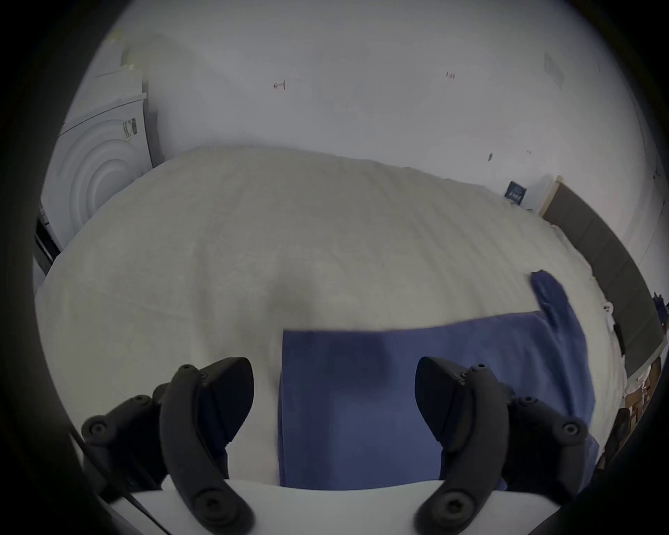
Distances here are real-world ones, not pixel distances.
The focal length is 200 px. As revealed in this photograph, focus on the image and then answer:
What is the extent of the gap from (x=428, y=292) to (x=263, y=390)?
21.1 centimetres

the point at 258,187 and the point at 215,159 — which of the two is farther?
the point at 215,159

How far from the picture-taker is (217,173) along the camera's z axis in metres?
0.41

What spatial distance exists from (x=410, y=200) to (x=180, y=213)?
1.567ft

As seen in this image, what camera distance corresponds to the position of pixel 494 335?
185 mm

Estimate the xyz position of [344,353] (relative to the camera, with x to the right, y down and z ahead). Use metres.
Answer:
(0.008, 0.075, 0.163)

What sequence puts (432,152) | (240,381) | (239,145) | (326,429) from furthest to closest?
(432,152)
(239,145)
(326,429)
(240,381)

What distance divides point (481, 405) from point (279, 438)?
13.7cm

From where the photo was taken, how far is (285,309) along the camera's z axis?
18.8 centimetres

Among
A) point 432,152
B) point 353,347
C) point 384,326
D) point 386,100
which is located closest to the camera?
point 353,347

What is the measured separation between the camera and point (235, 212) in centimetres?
29.0

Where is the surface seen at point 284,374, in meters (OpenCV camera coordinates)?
(-0.041, 0.087, 0.142)

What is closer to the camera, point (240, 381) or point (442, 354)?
point (240, 381)

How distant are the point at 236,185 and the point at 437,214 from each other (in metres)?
0.45

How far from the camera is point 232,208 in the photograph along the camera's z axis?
0.30 m

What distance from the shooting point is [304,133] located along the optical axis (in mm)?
664

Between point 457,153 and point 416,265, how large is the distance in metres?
0.81

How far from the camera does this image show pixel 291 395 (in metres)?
0.13

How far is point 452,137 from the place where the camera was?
0.64m

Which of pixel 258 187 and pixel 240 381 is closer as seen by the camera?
pixel 240 381

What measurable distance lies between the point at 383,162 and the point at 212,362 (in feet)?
2.84

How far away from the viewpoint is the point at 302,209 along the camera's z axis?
12.58 inches

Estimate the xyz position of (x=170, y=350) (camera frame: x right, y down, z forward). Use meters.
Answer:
(-0.154, 0.077, 0.133)
